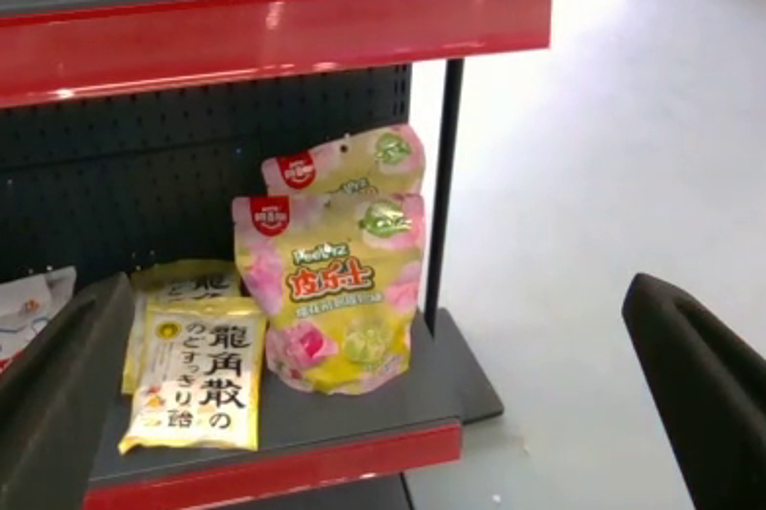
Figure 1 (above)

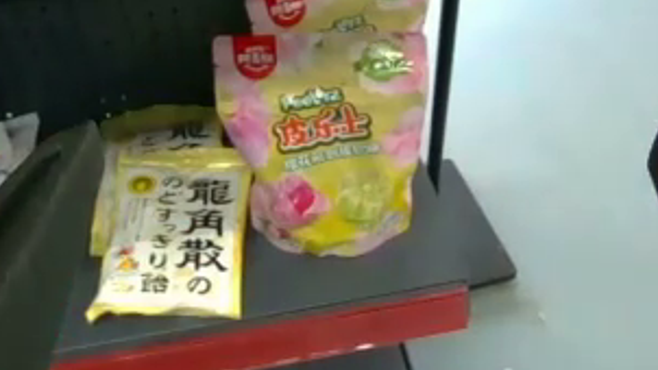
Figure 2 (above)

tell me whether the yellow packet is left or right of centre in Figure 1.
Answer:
Left
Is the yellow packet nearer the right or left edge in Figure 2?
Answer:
Left
